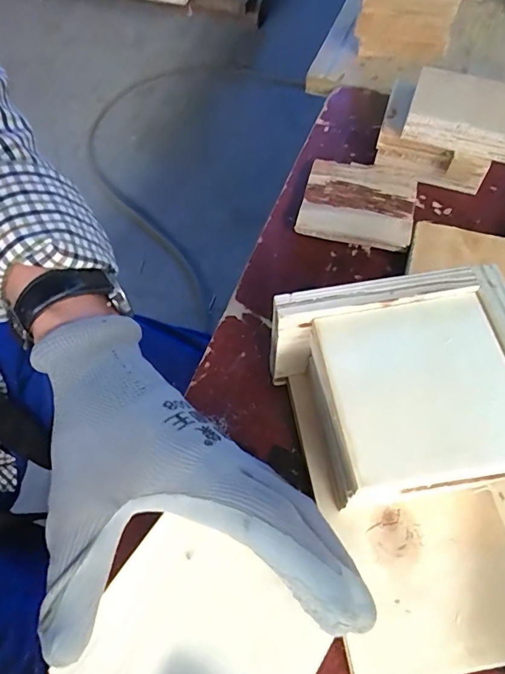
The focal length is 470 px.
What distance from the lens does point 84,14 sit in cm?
146.3

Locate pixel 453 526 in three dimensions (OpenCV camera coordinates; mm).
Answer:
(117, 111, 272)

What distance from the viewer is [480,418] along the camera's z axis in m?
0.221

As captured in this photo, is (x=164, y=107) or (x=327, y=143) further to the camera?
(x=164, y=107)

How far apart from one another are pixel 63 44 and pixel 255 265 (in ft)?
4.860

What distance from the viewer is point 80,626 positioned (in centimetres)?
19.4

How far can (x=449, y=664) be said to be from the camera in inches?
9.43

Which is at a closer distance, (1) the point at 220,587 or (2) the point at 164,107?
(1) the point at 220,587

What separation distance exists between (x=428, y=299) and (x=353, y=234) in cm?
13.1

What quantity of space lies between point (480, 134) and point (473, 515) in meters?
0.274

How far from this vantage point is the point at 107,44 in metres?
1.423

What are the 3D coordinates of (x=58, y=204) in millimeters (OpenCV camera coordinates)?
(-109, -75, 263)

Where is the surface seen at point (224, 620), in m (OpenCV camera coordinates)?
(-0.012, 0.122, 0.201)

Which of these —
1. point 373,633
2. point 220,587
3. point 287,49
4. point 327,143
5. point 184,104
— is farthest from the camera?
point 184,104

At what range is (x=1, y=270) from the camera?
247 millimetres

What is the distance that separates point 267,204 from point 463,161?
1.395 metres

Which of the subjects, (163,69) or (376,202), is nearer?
(376,202)

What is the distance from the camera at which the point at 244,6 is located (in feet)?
4.276

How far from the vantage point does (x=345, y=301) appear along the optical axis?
9.99 inches

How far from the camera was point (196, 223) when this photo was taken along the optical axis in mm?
1212

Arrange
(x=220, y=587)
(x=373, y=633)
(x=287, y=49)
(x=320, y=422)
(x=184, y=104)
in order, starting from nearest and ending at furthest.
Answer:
(x=220, y=587) < (x=373, y=633) < (x=320, y=422) < (x=287, y=49) < (x=184, y=104)

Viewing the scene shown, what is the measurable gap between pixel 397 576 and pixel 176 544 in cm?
13.0

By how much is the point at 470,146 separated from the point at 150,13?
54.28 inches
